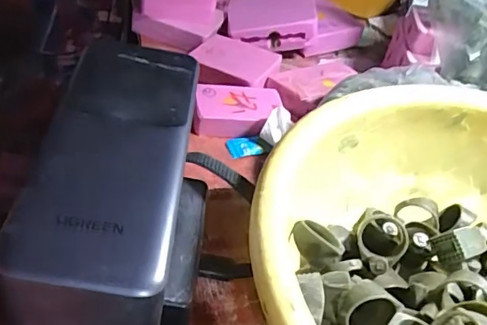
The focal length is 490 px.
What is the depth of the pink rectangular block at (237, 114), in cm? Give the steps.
Opposite edges: (196, 99), (282, 103)
Actual size ≈ 6.7 cm
Size in pixels = √((282 − 196)² + (103 − 99)²) = 86 px
Depth = focal length × actual size ÷ size in pixels = 490 × 6.7 ÷ 86 = 38.2 cm
